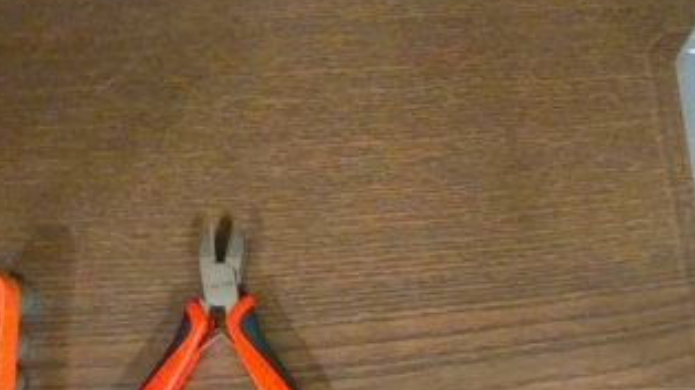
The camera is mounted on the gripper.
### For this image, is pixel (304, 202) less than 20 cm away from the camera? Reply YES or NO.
NO

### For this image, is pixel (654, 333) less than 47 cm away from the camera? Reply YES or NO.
YES

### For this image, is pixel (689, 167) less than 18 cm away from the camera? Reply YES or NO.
NO

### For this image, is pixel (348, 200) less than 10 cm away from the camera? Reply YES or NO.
NO

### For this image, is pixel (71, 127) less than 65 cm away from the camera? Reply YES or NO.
YES

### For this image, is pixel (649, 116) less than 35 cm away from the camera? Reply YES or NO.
YES

